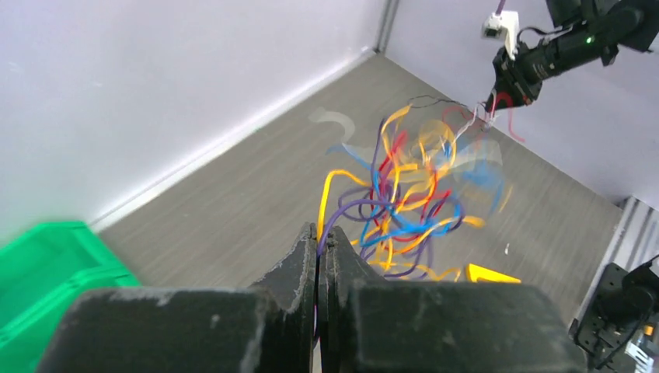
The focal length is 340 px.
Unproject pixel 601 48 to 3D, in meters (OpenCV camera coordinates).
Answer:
(0.382, -0.195, 0.467)

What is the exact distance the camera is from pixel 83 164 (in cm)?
52.0

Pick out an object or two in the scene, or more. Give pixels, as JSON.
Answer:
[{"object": "cables", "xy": [404, 201]}]

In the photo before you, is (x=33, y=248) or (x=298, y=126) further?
(x=298, y=126)

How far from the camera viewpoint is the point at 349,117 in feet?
2.64

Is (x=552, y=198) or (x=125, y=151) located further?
(x=552, y=198)

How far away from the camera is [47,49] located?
15.55 inches

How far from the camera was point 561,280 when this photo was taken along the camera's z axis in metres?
0.63

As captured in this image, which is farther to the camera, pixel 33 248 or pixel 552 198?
pixel 552 198

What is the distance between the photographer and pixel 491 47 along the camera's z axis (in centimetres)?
77.5

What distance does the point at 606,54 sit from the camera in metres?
0.47

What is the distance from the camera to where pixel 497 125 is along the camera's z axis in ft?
2.86

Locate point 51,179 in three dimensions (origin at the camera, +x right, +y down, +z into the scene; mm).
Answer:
(-416, -12, 498)

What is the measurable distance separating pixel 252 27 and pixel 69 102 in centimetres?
31.5

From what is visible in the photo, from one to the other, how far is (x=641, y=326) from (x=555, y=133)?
42.4 cm

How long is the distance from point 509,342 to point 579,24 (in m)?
0.62

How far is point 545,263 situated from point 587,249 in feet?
0.35

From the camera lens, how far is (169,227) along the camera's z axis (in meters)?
0.61
